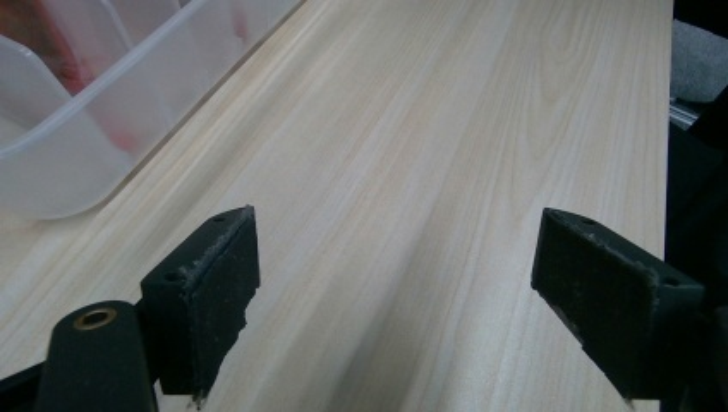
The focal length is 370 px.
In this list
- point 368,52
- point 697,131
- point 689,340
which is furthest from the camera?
point 697,131

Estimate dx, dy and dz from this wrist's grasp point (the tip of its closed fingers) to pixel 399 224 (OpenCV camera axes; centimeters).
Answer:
(0.5, 0.1, 4.8)

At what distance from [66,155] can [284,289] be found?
83 millimetres

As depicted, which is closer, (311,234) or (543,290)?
(543,290)

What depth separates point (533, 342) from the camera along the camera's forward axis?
144 mm

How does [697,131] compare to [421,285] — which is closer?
[421,285]

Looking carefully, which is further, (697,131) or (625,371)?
(697,131)

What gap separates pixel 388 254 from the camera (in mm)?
154

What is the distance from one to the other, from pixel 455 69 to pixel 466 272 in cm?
12.0

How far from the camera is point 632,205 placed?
183mm

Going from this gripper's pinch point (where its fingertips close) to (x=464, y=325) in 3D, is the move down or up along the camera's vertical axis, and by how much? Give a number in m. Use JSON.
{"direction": "down", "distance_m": 0.040}

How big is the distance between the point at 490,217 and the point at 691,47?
185.6cm

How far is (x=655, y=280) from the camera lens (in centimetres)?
6.2

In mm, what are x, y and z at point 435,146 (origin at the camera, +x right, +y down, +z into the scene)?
(36, -29, 183)

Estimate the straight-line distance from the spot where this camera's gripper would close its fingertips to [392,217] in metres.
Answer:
0.050

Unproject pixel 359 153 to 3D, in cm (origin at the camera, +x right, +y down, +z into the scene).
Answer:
(-0.1, -2.4, 17.6)

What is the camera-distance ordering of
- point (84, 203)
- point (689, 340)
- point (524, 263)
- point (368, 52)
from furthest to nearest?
1. point (368, 52)
2. point (524, 263)
3. point (84, 203)
4. point (689, 340)

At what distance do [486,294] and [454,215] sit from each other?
3.7cm

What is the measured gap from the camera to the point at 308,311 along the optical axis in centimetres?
13.9

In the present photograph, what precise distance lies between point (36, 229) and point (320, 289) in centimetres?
11.0

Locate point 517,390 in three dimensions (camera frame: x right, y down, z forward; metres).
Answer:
(0.057, 0.068, 0.135)

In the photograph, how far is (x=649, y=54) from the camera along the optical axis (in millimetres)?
244

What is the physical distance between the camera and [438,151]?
182mm

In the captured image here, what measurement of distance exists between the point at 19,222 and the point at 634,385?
0.642ft

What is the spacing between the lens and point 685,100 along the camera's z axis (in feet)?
4.106

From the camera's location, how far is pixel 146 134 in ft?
0.479

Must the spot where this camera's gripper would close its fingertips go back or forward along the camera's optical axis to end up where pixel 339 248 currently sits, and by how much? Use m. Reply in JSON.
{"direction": "forward", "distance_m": 0.040}
